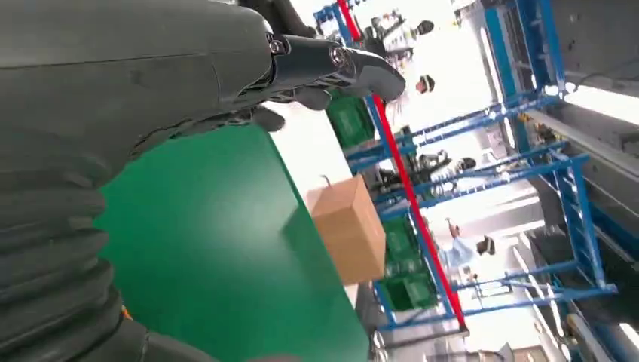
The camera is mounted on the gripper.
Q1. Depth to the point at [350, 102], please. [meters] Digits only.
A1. 2.31

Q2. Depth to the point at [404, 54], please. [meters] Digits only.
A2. 3.72

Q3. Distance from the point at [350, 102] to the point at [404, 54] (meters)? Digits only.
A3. 1.82

